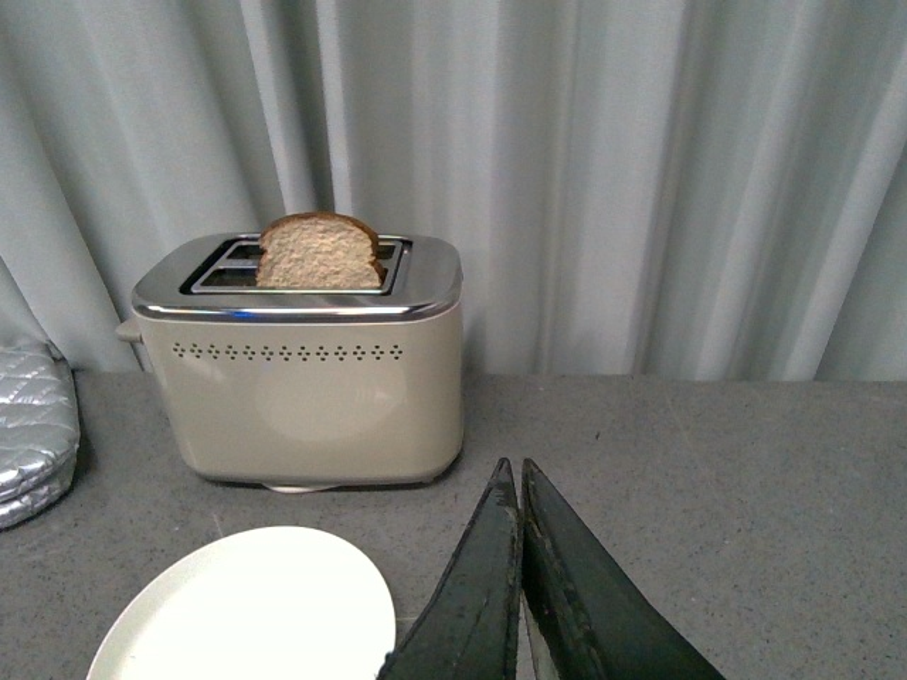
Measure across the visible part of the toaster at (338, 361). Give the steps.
True span ≈ 23.9 cm
Edge pixels: (150, 361), (461, 361)
Span in the image = 461 - 150 = 311 px
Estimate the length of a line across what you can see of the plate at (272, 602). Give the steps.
True span ≈ 17.9 cm
Edge pixels: (129, 603), (391, 603)
Span in the image = 391 - 129 = 262 px
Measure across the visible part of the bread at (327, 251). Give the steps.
True span ≈ 8.8 cm
Edge pixels: (264, 251), (376, 251)
Span in the image = 376 - 264 = 112 px
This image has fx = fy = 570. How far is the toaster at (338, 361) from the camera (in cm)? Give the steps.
Distance = focal length × true span / span in the image = 570 × 23.9 / 311 = 43.8 cm
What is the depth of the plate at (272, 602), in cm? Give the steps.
Distance = focal length × true span / span in the image = 570 × 17.9 / 262 = 38.9 cm
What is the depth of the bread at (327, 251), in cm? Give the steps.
Distance = focal length × true span / span in the image = 570 × 8.8 / 112 = 44.8 cm
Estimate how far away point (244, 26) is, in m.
0.50
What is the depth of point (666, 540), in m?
0.45
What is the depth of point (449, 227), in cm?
60.7
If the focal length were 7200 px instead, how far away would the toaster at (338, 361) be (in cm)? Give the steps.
Distance = focal length × true span / span in the image = 7200 × 23.9 / 311 = 553.3 cm
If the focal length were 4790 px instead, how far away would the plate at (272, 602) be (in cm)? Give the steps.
Distance = focal length × true span / span in the image = 4790 × 17.9 / 262 = 327.3 cm
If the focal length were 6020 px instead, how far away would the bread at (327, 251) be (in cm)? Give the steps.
Distance = focal length × true span / span in the image = 6020 × 8.8 / 112 = 473.0 cm
